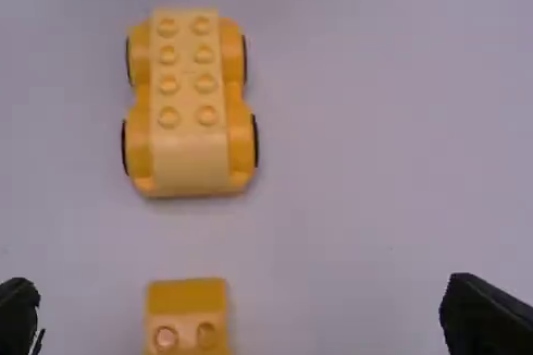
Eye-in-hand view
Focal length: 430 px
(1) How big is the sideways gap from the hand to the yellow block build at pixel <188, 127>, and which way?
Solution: left: 0.023 meters
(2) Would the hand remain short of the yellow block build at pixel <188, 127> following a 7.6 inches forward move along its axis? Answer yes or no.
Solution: no
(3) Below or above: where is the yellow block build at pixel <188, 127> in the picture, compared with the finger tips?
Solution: above
